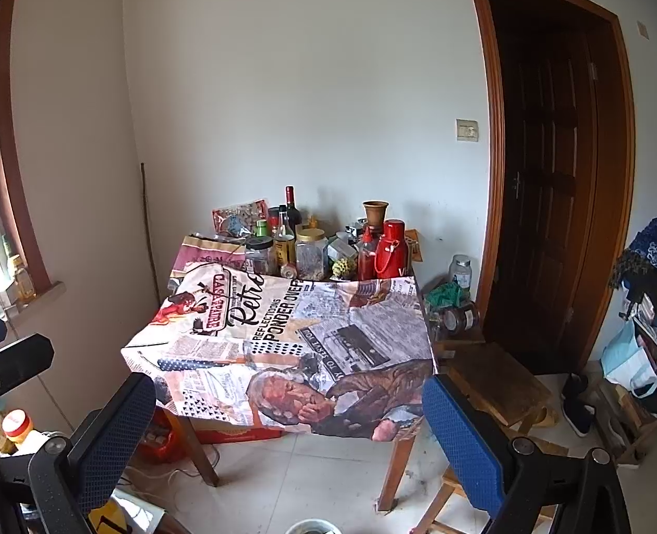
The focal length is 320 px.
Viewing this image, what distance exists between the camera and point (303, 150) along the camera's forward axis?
1193 mm

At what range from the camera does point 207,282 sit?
95.5 centimetres

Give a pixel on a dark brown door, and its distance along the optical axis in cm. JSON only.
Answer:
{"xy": [551, 173], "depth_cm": 157.4}

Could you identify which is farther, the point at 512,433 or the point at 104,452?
the point at 512,433

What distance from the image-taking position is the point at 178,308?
0.88 m

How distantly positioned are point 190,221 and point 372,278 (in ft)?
2.82

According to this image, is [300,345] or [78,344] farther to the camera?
[78,344]

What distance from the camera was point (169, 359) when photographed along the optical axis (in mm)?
674

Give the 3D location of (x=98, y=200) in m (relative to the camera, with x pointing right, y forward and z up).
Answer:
(-0.906, 1.031, 0.287)

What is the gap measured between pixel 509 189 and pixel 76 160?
7.980 ft

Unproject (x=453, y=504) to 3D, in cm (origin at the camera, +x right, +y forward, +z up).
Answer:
(50.9, 90.0, -86.8)

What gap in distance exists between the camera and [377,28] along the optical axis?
0.96 meters

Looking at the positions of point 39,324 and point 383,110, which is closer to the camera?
point 39,324

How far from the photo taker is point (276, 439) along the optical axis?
123.5 cm

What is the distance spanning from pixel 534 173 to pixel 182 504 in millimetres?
2586

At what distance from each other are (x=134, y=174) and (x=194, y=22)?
2.474 ft

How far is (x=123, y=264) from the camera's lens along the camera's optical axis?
3.908 feet

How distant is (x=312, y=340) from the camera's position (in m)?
0.74
